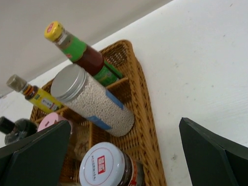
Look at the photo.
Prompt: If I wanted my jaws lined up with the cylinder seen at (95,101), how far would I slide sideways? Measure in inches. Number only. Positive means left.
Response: +1.8

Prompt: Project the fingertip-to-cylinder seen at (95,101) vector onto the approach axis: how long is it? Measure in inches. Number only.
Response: 3.9

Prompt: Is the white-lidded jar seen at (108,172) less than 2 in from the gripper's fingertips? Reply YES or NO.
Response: NO

